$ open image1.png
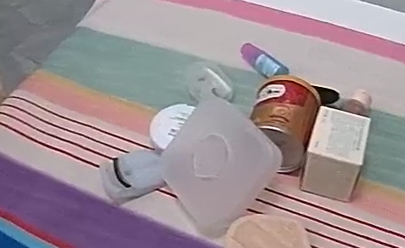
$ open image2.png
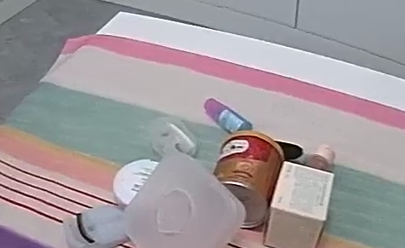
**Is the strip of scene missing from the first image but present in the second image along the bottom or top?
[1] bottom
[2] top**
2

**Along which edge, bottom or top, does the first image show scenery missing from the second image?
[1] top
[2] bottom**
2

